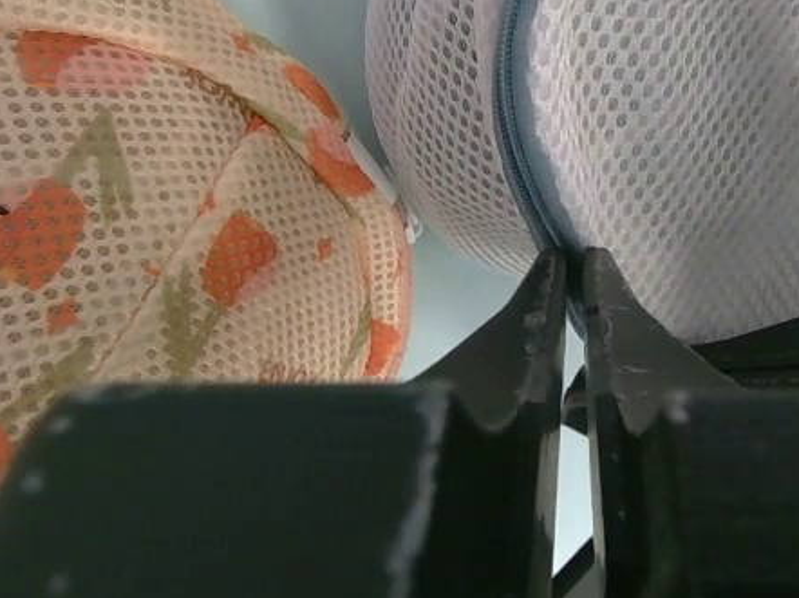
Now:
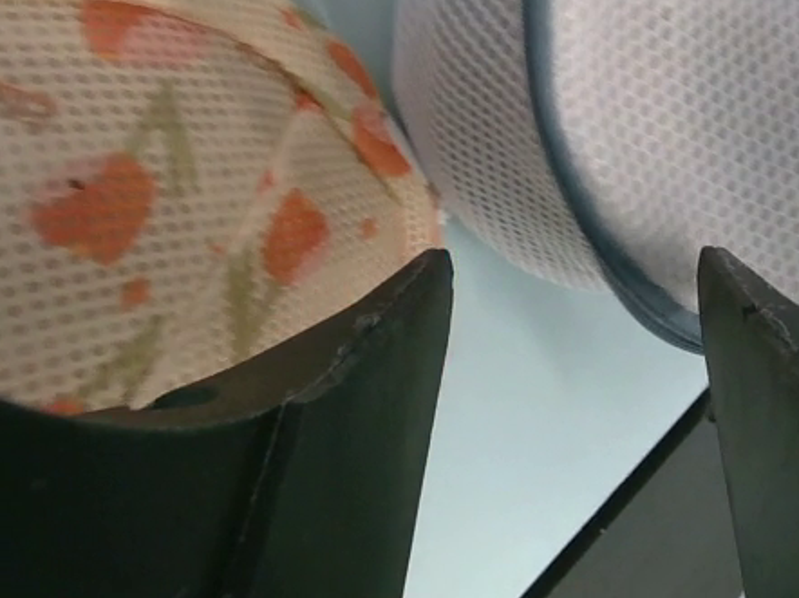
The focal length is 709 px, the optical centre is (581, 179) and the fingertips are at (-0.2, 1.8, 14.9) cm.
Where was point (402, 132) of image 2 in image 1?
[368, 151]
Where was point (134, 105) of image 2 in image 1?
[68, 132]
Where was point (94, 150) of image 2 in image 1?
[23, 177]
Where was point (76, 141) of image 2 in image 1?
[5, 168]
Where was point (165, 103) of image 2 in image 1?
[101, 130]
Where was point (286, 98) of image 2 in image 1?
[235, 121]
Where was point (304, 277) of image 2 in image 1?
[251, 297]
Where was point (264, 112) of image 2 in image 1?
[210, 136]
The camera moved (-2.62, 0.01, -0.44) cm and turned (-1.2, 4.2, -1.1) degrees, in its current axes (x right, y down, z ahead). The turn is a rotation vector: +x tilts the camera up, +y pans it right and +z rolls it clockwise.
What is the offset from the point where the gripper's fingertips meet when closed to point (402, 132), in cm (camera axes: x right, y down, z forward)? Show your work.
In image 1: (368, 151)
Lens distortion: small
With the camera's turn undone = (368, 151) rotated by (1.2, -4.2, 1.1) degrees = (310, 131)
Shift in x = 310 - 402 = -92 px
Pixels from centre = 310 - 581 = -271 px
Depth = (focal length × move right - pixels from centre × move ahead) / shift = (709 × (-2.62) - (-271) × (-0.44)) / (-92) = (-1857.58 - 119.24) / (-92) = -1976.82 / (-92) = 21.5 cm
Right of the camera = (x - centre x) × depth / focal length = (402 - 581) × 21.5 / 709 = -5.4 cm
Down from the camera = (y - centre y) × depth / focal length = (132 - 179) × 21.5 / 709 = -1.4 cm
From the fingertips = (right, down, depth) - fingertips = (-5.4, -1.4, 21.5) - (-0.2, 1.8, 14.9) = (-5.2, -3.2, 6.6) cm
If I closed now, would that point be between the fingertips? no
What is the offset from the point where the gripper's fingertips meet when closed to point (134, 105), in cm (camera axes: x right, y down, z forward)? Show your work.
In image 1: (68, 132)
Lens distortion: small
With the camera's turn undone = (68, 132) rotated by (1.2, -4.2, 1.1) degrees = (-16, 103)
Shift in x = -16 - 134 = -150 px
Pixels from centre = -16 - 581 = -597 px
Depth = (focal length × move right - pixels from centre × move ahead) / shift = (709 × (-2.62) - (-597) × (-0.44)) / (-150) = (-1857.58 - 262.68) / (-150) = -2120.26 / (-150) = 14.1 cm
Right of the camera = (x - centre x) × depth / focal length = (134 - 581) × 14.1 / 709 = -8.9 cm
Down from the camera = (y - centre y) × depth / focal length = (105 - 179) × 14.1 / 709 = -1.5 cm
From the fingertips = (right, down, depth) - fingertips = (-8.9, -1.5, 14.1) - (-0.2, 1.8, 14.9) = (-8.7, -3.3, -0.8) cm
If I closed now, would that point be between the fingertips? no
